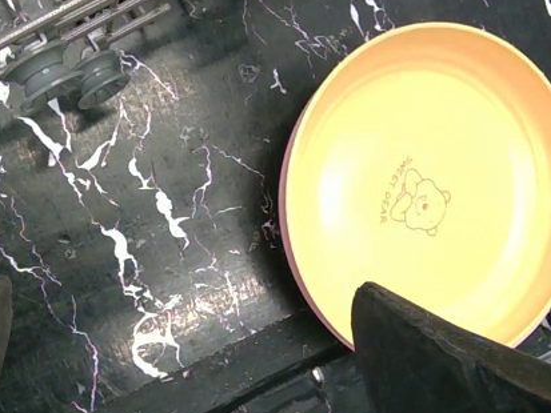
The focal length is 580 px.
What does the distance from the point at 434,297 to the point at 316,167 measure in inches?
4.38

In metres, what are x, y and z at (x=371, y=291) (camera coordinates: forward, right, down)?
(0.141, 0.022, 0.020)

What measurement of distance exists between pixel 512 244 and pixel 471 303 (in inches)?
1.84

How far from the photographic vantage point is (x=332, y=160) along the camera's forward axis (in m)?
0.34

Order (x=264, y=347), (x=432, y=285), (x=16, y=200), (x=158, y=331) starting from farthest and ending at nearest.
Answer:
(x=432, y=285)
(x=264, y=347)
(x=158, y=331)
(x=16, y=200)

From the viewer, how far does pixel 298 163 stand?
32.2 centimetres

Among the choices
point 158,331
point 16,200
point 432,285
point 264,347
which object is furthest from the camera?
point 432,285

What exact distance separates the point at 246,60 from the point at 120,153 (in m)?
0.09

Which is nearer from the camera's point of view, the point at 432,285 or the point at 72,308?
the point at 72,308

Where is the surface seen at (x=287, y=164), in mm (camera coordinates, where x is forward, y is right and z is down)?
(309, 5, -22)

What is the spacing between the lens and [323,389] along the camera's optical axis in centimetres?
35.5

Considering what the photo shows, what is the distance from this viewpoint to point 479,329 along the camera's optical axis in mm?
371

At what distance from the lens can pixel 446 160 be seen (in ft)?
1.22

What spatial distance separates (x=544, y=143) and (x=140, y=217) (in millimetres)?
253

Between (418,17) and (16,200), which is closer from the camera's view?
(16,200)

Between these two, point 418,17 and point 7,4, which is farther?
point 418,17

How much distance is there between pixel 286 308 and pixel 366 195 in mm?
82

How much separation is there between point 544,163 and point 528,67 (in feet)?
0.20

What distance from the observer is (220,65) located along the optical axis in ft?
1.11

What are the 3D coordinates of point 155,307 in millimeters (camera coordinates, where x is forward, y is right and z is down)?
(318, -68, 57)

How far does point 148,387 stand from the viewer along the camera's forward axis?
1.041ft

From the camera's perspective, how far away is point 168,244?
1.059 feet

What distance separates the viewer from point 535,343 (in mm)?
410
